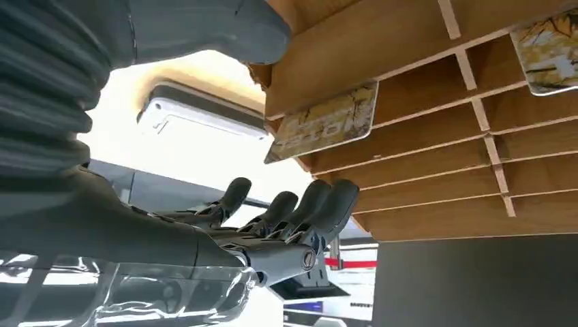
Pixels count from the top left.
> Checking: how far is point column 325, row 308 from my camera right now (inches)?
300.5 in
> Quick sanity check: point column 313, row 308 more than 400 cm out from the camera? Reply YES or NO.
YES
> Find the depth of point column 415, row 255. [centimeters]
29.6 cm
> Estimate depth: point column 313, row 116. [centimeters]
14.4 cm
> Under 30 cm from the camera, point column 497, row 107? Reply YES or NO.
YES
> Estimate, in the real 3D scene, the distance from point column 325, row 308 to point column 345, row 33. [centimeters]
843.2 cm
